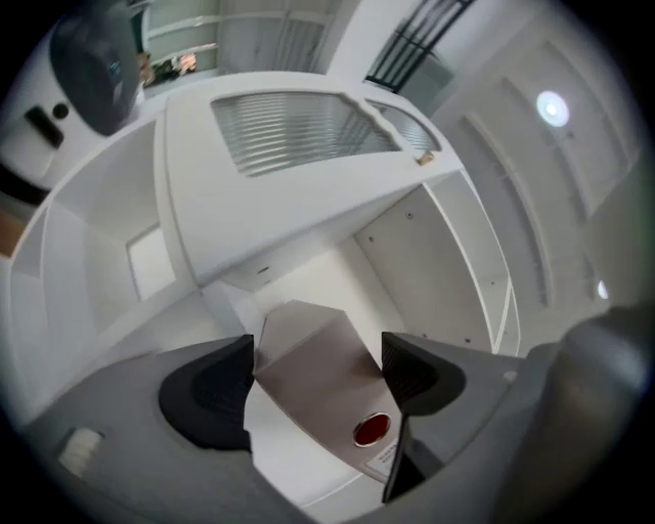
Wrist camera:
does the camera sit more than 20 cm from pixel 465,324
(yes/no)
Yes.
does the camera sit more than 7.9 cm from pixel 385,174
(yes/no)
Yes.
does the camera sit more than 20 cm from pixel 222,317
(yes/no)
No.
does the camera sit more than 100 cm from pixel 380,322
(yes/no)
No.
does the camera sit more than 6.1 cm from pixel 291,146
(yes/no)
Yes.
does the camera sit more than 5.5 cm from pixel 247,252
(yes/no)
Yes.
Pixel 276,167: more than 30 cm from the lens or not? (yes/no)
No.
